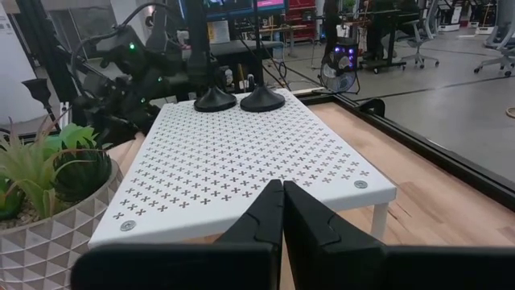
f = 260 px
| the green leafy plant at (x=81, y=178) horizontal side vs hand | left |
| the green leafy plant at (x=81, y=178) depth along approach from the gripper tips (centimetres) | 11.8 |
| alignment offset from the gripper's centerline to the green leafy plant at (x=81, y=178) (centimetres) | left by 17.4, down by 5.6 |
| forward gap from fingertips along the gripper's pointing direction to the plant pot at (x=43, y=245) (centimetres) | 8.0 |
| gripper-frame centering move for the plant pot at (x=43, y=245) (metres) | left by 0.193, down by 0.101 |
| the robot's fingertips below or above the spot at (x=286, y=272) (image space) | above |
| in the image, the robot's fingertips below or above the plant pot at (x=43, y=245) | above |
